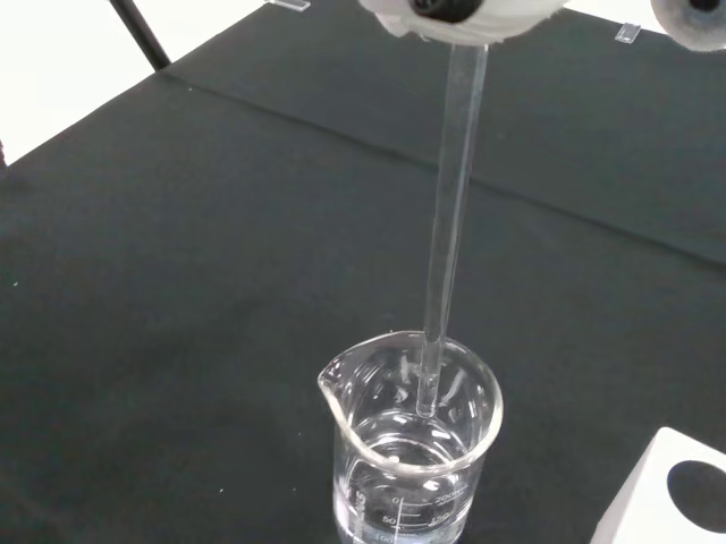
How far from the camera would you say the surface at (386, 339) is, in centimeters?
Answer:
It's roughly 30.0 centimeters from the lens.
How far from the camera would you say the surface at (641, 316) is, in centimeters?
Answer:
It's roughly 44.4 centimeters from the lens.
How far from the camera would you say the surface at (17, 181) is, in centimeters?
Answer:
It's roughly 51.5 centimeters from the lens.
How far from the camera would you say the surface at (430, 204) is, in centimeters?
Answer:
It's roughly 51.5 centimeters from the lens.
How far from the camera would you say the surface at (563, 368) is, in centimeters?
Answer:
It's roughly 41.1 centimeters from the lens.
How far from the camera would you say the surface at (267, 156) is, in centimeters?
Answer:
It's roughly 54.9 centimeters from the lens.
